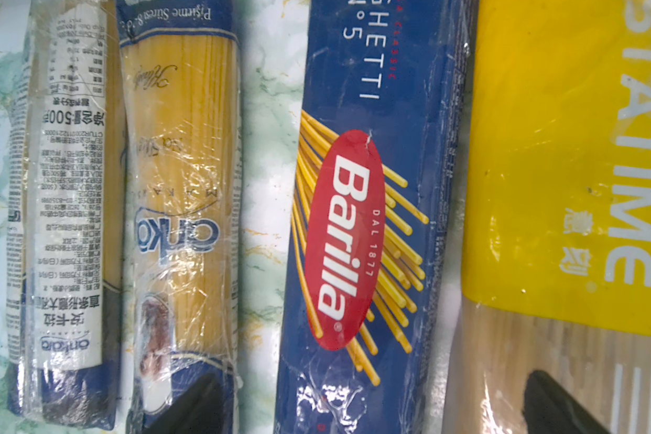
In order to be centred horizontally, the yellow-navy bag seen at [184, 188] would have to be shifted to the right.
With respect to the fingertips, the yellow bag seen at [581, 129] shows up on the right side of the frame.
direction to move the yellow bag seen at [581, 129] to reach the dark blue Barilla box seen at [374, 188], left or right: left
